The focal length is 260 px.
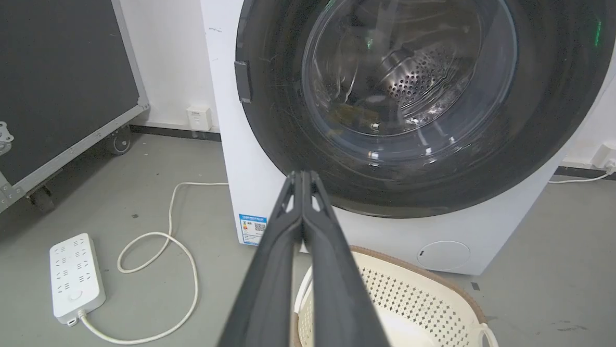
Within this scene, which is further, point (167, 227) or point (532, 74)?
point (167, 227)

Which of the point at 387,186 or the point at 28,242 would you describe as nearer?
the point at 387,186

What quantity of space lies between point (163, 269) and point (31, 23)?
74.0 centimetres

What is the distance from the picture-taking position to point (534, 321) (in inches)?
22.49

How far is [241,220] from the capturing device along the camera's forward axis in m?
0.626

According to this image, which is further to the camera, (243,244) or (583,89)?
(243,244)

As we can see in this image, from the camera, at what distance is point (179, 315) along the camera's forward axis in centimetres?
56.2

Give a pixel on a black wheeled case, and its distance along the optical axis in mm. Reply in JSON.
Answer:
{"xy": [42, 75], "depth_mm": 661}

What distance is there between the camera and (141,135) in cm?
123.2

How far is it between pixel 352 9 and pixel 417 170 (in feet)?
0.903

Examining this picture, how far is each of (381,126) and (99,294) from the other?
0.716 m

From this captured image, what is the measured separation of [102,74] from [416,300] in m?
1.184

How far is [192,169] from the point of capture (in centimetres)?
100.6

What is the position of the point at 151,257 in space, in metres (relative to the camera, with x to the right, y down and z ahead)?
(-0.422, 0.226, 0.680)

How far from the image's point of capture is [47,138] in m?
0.705

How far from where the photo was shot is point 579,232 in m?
0.779

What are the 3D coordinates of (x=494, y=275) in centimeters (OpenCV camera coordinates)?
(48.7, 26.7, 66.5)

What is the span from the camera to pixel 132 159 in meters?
1.059
